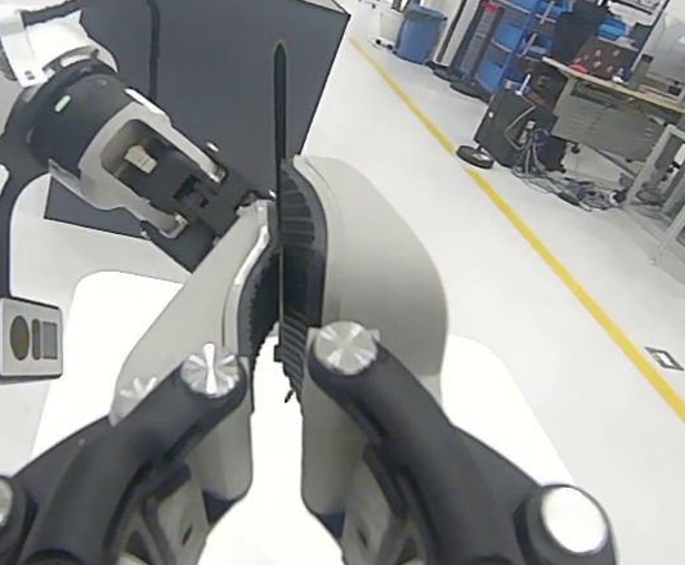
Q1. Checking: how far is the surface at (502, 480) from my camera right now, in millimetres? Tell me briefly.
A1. From the viewpoint of this photo, the surface at (502, 480) is 82 millimetres away.

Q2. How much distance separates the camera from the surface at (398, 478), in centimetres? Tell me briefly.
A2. In this image, the depth of the surface at (398, 478) is roughly 8 centimetres.

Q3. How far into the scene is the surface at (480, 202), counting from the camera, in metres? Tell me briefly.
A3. The surface at (480, 202) has a depth from the camera of 3.54 metres.

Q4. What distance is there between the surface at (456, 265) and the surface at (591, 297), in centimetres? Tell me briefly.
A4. Measured point to point, the surface at (456, 265) and the surface at (591, 297) are 65 centimetres apart.

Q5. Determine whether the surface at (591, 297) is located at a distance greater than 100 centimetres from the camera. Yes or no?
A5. Yes.

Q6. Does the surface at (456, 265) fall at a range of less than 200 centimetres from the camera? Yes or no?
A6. No.

